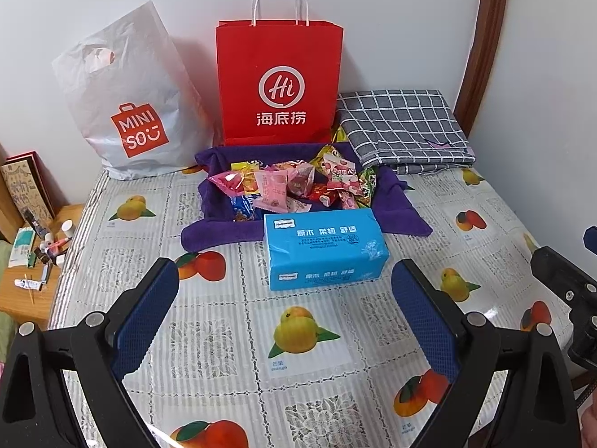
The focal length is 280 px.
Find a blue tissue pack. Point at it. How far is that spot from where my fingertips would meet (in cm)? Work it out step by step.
Where the fingertips would meet: pixel (283, 256), depth ≈ 13.1 cm
Blue tissue pack: pixel (321, 248), depth ≈ 32.3 cm
Forward = object depth - fingertip depth = 32.3 - 13.1 = 19.2 cm
Right of the fingertips ≈ 4.5 cm
Down from the fingertips ≈ 4.2 cm
Straight-line distance = sqrt(forward^2 + right^2 + down^2) = sqrt(19.2^2 + 4.5^2 + 4.2^2) = 20.2 cm
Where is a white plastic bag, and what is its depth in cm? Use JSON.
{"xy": [131, 96], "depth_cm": 38.6}
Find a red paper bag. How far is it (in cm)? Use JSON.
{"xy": [278, 70], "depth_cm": 45.5}
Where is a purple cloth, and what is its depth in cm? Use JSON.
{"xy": [396, 216], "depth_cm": 40.4}
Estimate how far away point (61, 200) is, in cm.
65.0
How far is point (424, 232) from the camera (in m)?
0.410
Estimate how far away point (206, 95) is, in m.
0.567
